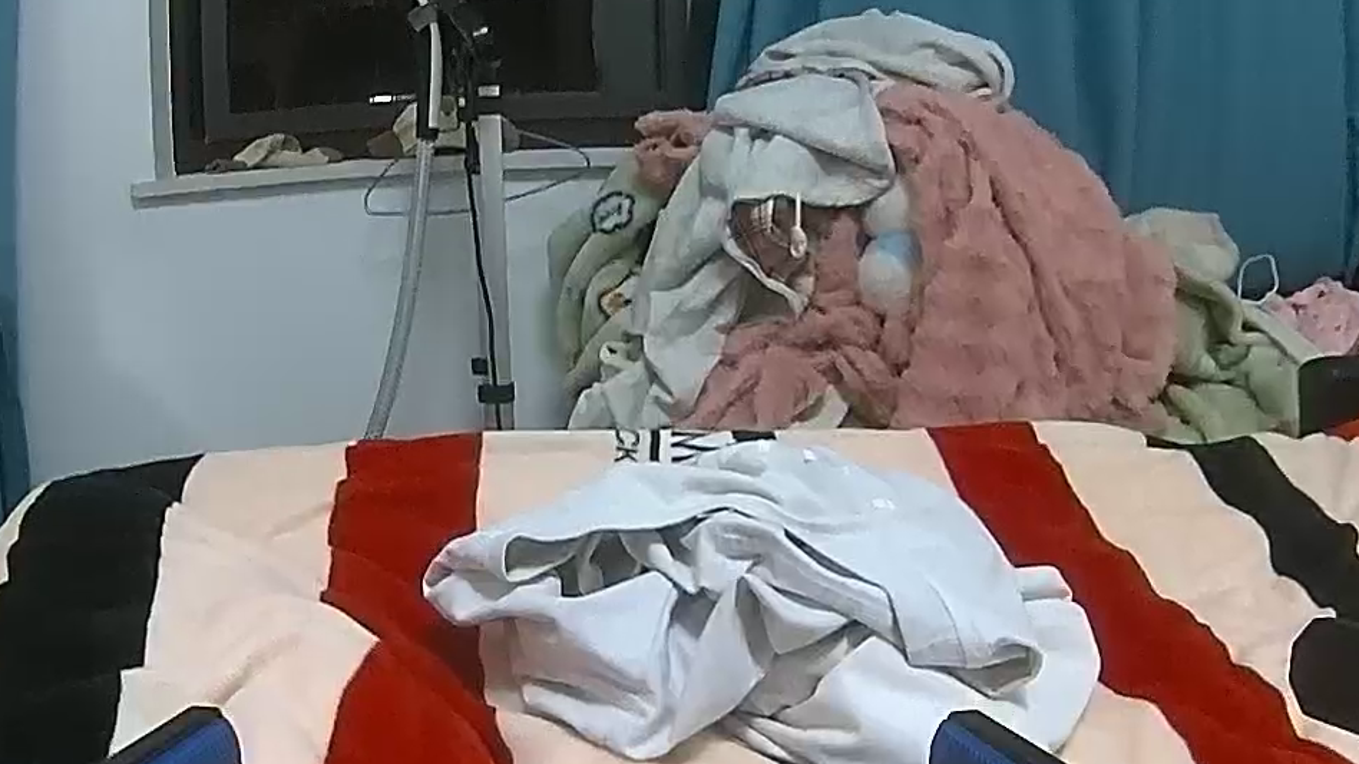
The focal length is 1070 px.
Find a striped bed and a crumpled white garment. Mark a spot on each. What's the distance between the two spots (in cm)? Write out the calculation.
Striped bed: pixel (1222, 498), depth ≈ 75.4 cm
Crumpled white garment: pixel (763, 611), depth ≈ 51.8 cm
Offset across the image ≈ 42.8 cm
Depth offset = 75.4 − 51.8 = 23.6 cm
Distance = √(offset across the image² + depth offset²) = √(42.8² + 23.6²) = 48.9 cm
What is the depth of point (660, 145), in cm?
148.6
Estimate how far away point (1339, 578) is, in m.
0.639
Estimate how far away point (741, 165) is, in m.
1.361
